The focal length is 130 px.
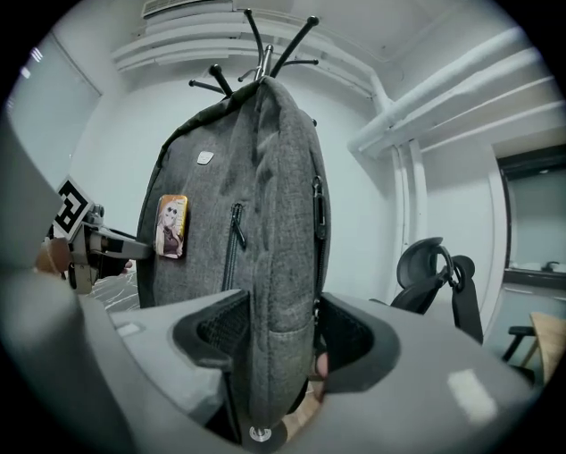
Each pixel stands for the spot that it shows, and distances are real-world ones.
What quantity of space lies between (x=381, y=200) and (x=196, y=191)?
1.573 m

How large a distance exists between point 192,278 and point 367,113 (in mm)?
2068

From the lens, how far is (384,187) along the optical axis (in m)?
1.220

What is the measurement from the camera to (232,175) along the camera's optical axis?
0.142m

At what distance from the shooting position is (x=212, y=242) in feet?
0.434

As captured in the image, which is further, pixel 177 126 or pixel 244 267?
pixel 177 126

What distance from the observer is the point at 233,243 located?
0.125 m

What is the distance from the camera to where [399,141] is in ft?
2.667

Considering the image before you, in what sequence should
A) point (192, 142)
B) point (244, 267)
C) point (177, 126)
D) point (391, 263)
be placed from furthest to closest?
point (391, 263) > point (177, 126) > point (192, 142) > point (244, 267)

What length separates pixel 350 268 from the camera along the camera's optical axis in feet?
3.639

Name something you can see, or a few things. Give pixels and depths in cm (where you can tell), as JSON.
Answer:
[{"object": "backpack", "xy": [265, 194]}, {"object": "small picture tag", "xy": [172, 227], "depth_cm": 12.4}]

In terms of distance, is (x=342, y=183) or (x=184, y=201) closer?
(x=184, y=201)

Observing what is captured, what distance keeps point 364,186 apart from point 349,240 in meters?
0.561

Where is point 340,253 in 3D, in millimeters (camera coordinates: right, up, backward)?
(490, -226, -1085)

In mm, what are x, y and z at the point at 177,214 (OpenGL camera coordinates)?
(-116, 14, -125)

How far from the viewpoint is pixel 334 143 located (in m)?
1.083

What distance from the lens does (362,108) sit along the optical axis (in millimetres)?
1149

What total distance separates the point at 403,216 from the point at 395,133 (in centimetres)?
69.3
